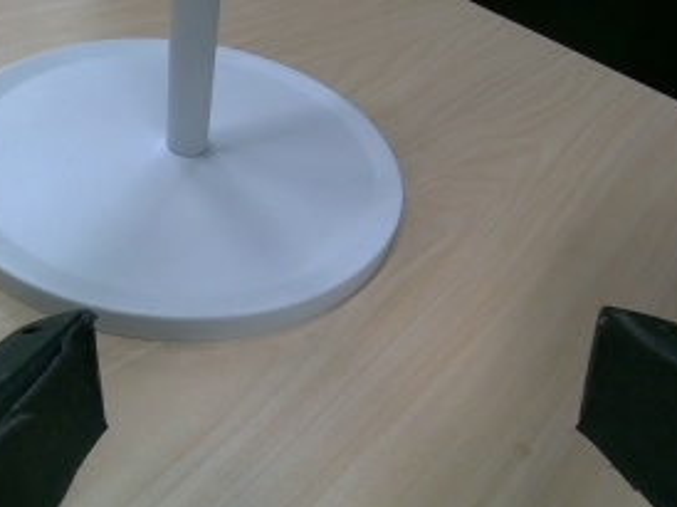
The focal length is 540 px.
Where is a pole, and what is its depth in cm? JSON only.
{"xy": [191, 72], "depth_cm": 21.7}
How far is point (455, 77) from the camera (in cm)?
37.7
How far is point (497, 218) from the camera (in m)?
0.28
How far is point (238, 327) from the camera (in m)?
0.19
